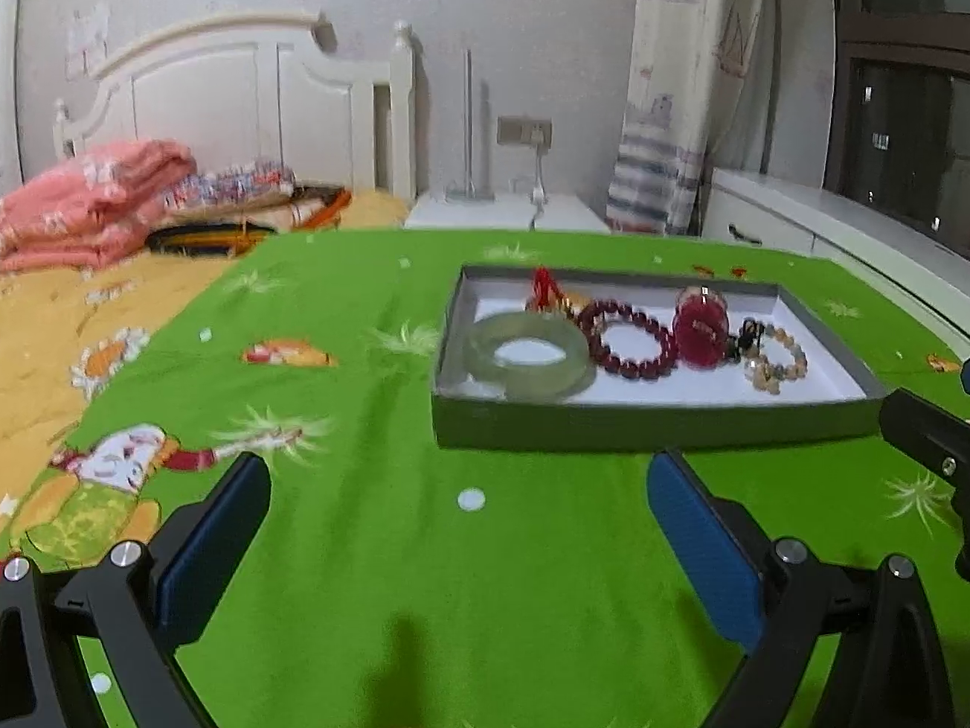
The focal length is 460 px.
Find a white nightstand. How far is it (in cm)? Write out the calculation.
Position in the image: (512, 212)
Edges: (412, 210), (594, 214)
Apparent size = sqrt((594 - 412)^2 + (214 - 210)^2) = 182 px
Physical size ≈ 50.7 cm
Depth = focal length * physical size / apparent size = 460 * 50.7 / 182 = 128.1 cm
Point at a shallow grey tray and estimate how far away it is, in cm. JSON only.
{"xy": [693, 407], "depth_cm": 20.0}
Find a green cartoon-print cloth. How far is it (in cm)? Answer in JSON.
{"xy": [507, 605], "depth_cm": 14.9}
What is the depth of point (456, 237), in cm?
51.5
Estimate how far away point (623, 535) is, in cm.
17.4
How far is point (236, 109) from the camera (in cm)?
127.9
